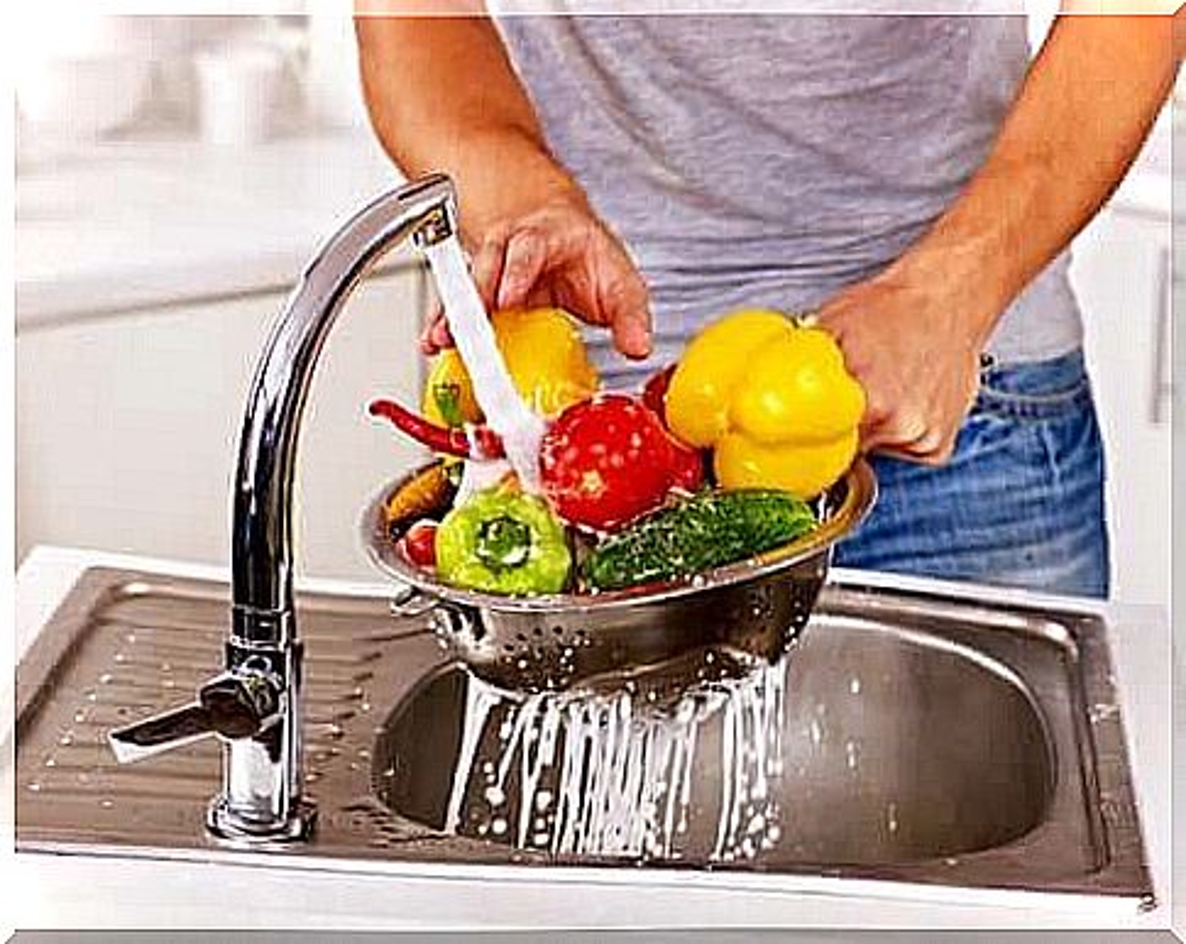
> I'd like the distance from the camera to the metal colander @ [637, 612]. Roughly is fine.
I'd say 7 ft.
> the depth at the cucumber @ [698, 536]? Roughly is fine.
About 7 ft from the camera.
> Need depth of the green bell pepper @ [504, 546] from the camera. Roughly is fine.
Around 7 ft.
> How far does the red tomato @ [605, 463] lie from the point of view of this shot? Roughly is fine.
7 ft, roughly.
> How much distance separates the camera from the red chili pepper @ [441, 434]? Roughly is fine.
About 7 ft from the camera.
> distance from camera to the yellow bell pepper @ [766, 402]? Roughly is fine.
I'd estimate 7 ft.
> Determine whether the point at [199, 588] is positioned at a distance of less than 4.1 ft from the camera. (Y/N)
N
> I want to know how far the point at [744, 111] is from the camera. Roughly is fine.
Roughly 8 ft from the viewpoint.
